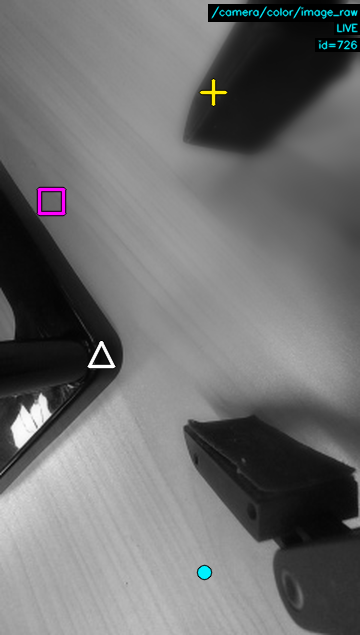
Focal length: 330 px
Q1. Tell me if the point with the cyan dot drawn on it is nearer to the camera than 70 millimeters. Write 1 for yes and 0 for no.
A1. 0

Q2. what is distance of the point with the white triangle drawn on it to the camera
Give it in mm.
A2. 115

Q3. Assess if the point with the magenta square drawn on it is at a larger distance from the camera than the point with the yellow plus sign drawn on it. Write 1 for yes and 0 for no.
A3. 1

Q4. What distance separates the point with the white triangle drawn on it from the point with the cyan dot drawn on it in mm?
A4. 81

